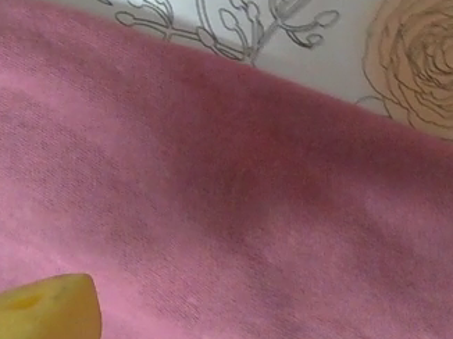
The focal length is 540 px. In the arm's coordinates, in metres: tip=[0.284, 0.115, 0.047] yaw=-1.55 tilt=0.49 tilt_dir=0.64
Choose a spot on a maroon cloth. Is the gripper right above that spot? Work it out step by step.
Maroon cloth: at (279, 242)
Spot straight below the gripper: (320, 239)
Error right in the image ≈ -0.010 m
Error up in the image ≈ -0.001 m
Image right, in the arm's axes = (cos(yaw), sin(yaw)) = (cos(-1.55), sin(-1.55)) = (0.021, -1.000)
Image up, in the arm's axes = (-sin(yaw), cos(yaw)) = (1.000, 0.021)
Move = error right × image right + error up × image up = -0.010 × (0.021, -1.000) + (-0.001) × (1.000, 0.021) = (-0.001, 0.010) m
Target = tip + move = (0.284, 0.115) + (-0.001, 0.010) = (0.283, 0.125) m
Length of the move = √((-0.001)² + 0.010²) = 0.010 m
Lined up (within 0.02 m)? 0.010 < 0.02, so yes
